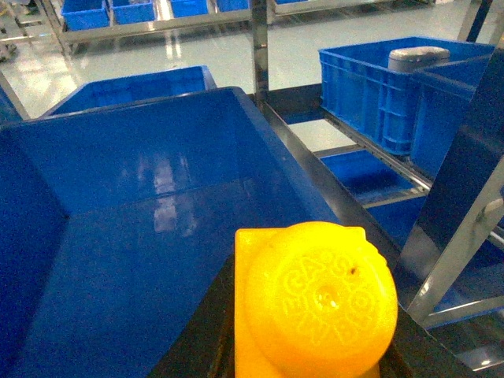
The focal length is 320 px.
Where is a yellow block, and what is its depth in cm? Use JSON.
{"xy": [316, 297], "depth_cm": 5.9}
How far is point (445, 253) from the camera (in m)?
0.260
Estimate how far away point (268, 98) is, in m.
0.939
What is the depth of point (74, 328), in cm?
37.5
